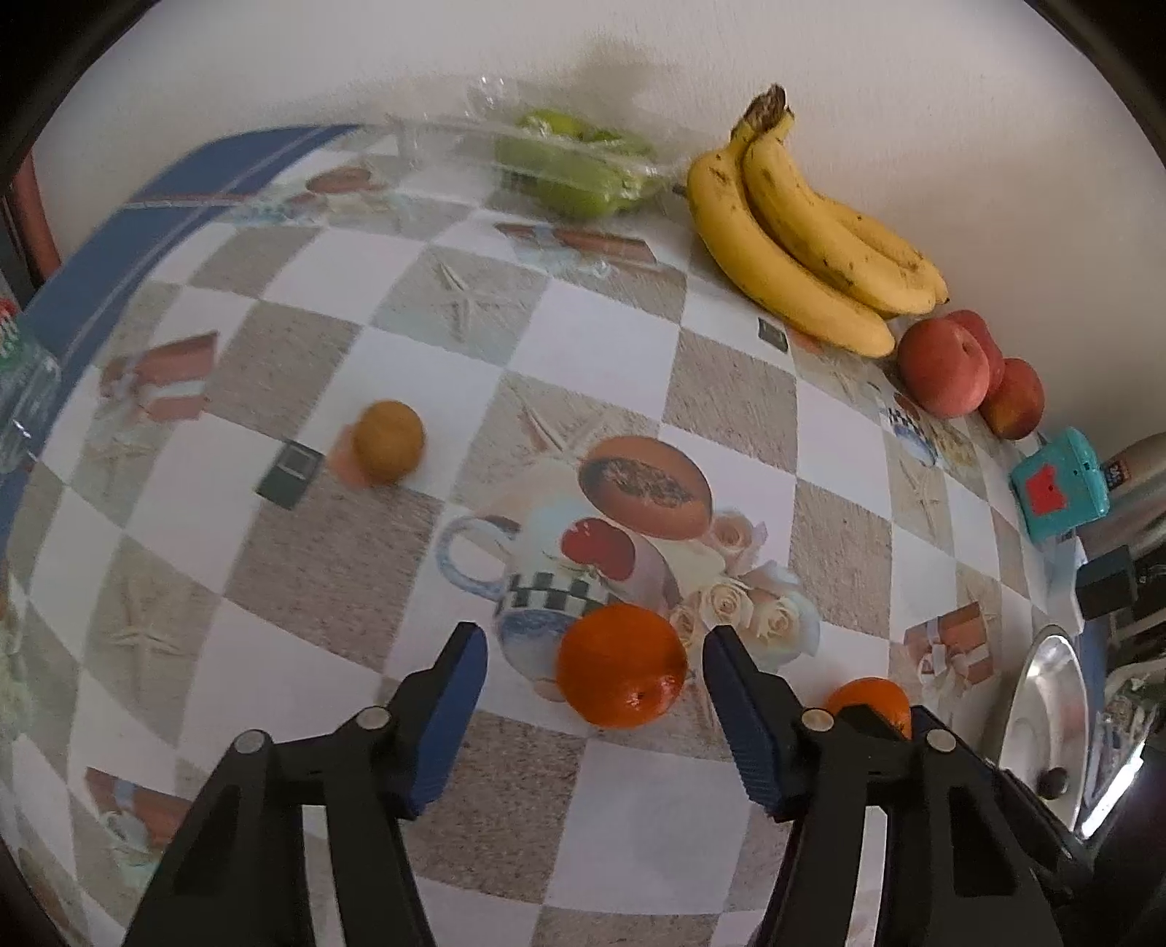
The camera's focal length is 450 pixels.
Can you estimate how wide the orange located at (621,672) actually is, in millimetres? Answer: The width across the orange located at (621,672) works out to 35 millimetres.
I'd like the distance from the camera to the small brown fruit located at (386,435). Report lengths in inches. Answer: Along the camera's viewing axis, the small brown fruit located at (386,435) is 5.0 inches out.
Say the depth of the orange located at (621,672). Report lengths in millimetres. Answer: Along the camera's viewing axis, the orange located at (621,672) is 111 millimetres out.
